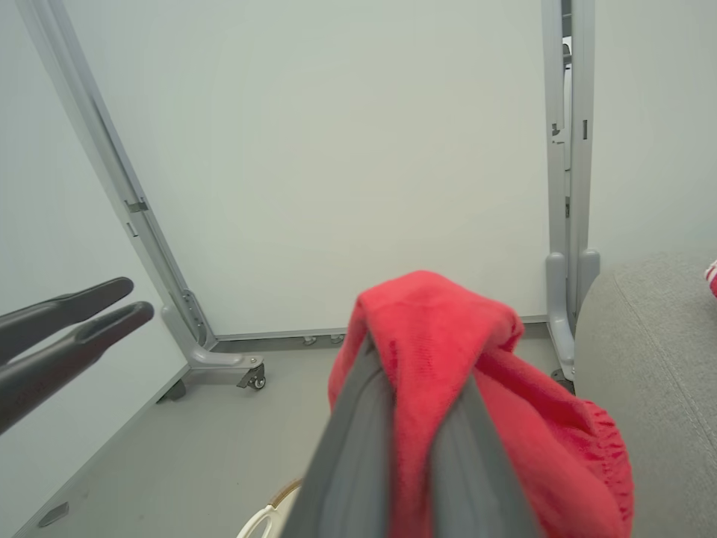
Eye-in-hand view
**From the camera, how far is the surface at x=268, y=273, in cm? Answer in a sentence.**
In this image, the depth of the surface at x=268, y=273 is roughly 97.9 centimetres.

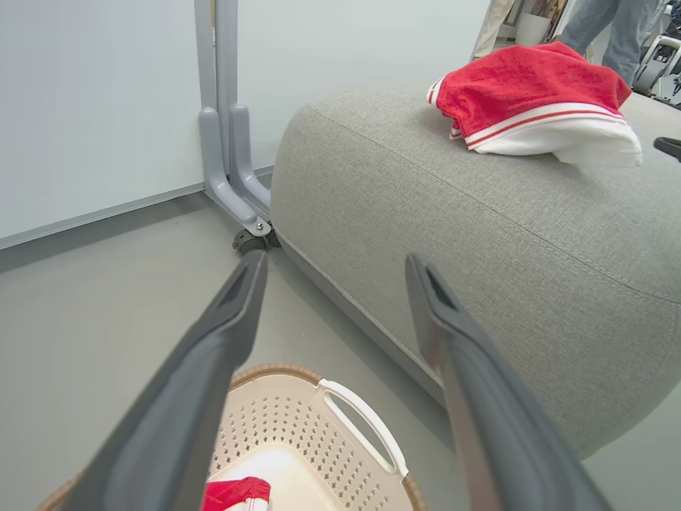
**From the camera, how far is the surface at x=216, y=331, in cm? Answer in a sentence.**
In this image, the depth of the surface at x=216, y=331 is roughly 7.4 centimetres.

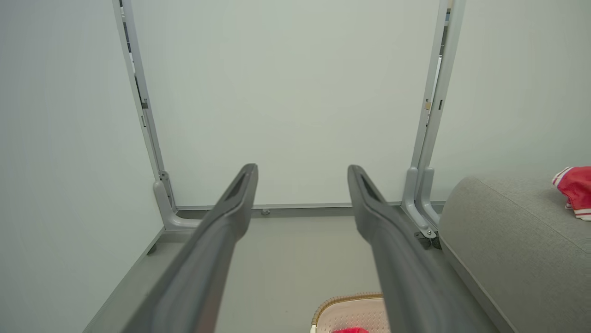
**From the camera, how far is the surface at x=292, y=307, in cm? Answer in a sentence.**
In this image, the depth of the surface at x=292, y=307 is roughly 60.7 centimetres.

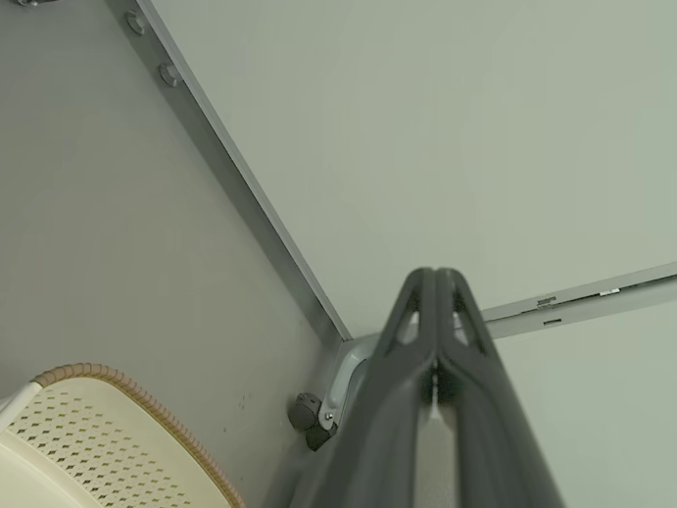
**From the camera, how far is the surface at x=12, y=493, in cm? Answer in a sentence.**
In this image, the depth of the surface at x=12, y=493 is roughly 47.8 centimetres.

